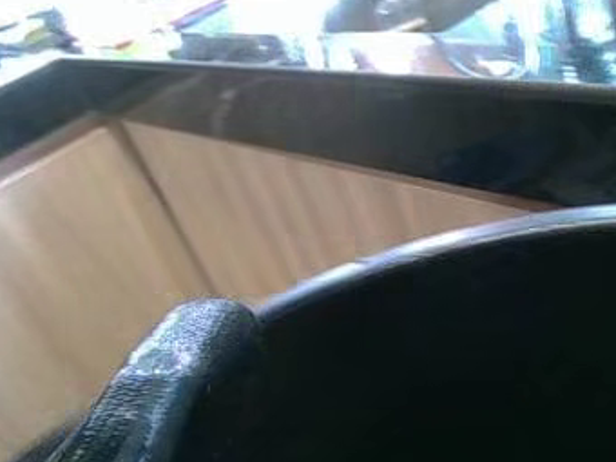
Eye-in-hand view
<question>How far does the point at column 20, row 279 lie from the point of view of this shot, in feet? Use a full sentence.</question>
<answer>The point at column 20, row 279 sits 4.1 ft from the camera.</answer>
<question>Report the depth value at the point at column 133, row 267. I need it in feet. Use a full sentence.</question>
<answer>Seen from the camera, the point at column 133, row 267 lies at a depth of 4.5 ft.</answer>
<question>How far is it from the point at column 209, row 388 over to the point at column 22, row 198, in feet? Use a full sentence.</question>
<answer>The Euclidean distance from the point at column 209, row 388 to the point at column 22, row 198 measures 4.0 ft.</answer>
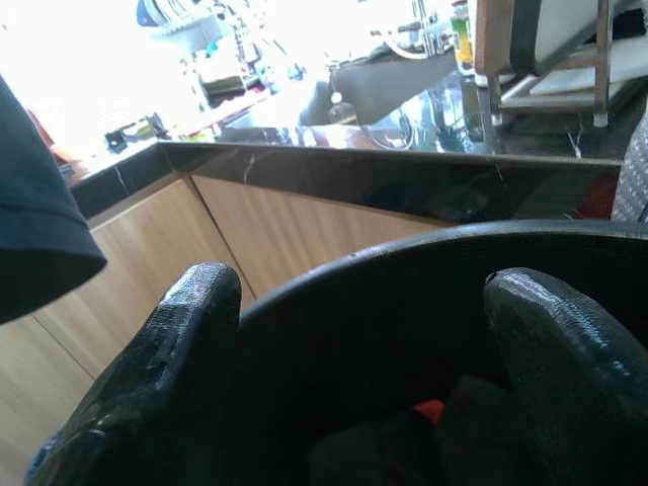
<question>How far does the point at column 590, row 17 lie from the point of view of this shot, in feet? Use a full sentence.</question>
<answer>The point at column 590, row 17 sits 1.3 ft from the camera.</answer>
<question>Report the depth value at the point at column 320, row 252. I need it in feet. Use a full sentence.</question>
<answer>Seen from the camera, the point at column 320, row 252 lies at a depth of 3.0 ft.</answer>
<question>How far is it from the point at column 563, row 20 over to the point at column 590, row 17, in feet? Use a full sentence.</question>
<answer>The Euclidean distance from the point at column 563, row 20 to the point at column 590, row 17 measures 0.2 ft.</answer>
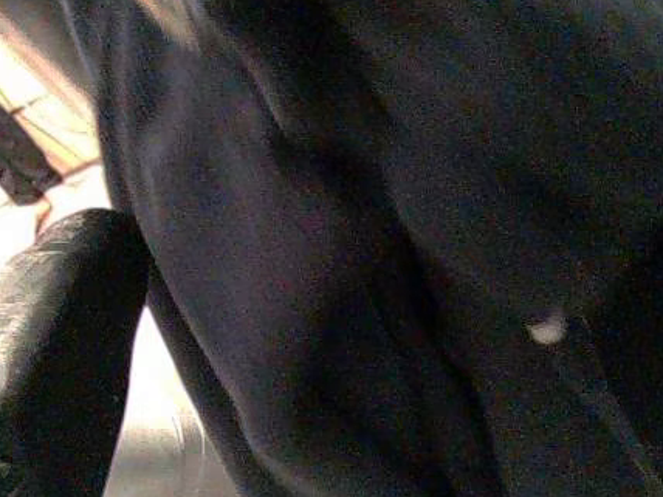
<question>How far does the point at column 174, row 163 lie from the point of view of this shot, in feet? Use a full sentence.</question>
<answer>The point at column 174, row 163 sits 0.3 ft from the camera.</answer>
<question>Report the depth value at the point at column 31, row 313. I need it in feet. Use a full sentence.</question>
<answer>Seen from the camera, the point at column 31, row 313 lies at a depth of 0.2 ft.</answer>
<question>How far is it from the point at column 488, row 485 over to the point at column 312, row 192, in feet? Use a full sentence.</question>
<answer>The Euclidean distance from the point at column 488, row 485 to the point at column 312, row 192 measures 0.2 ft.</answer>
